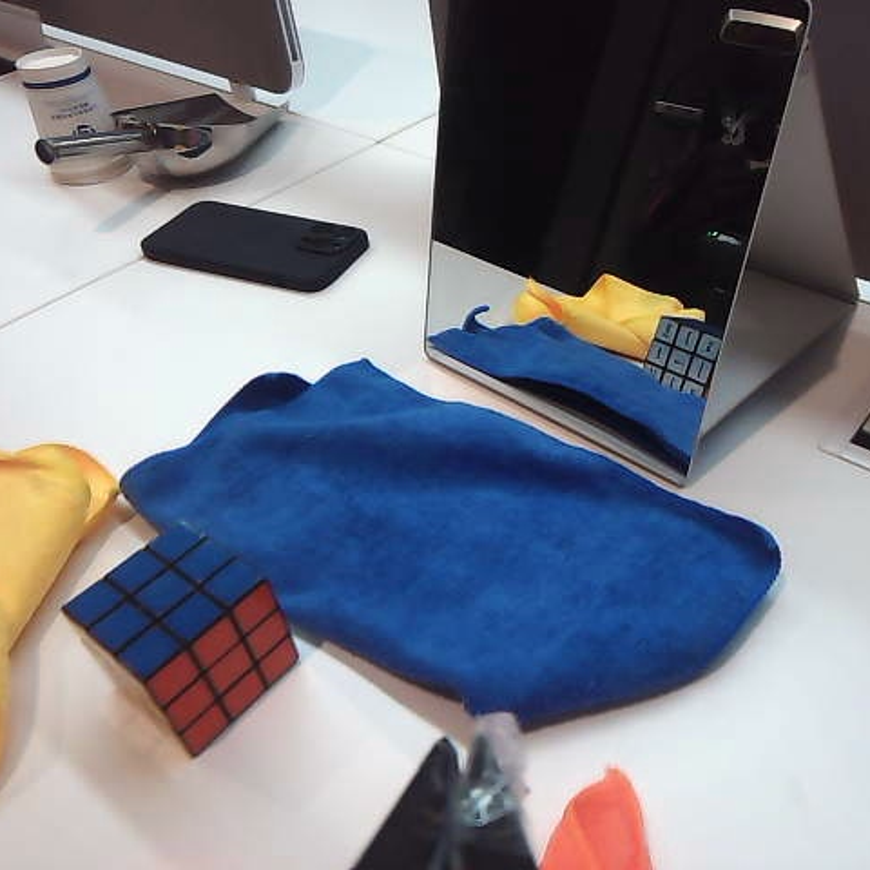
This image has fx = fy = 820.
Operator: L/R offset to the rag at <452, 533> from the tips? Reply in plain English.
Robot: The lateral move that lines the hand up with the rag at <452, 533> is 4.2 centimeters to the left.
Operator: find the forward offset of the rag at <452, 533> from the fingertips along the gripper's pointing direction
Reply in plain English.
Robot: The approach depth from the fingertips to the rag at <452, 533> is about 26.1 centimeters.
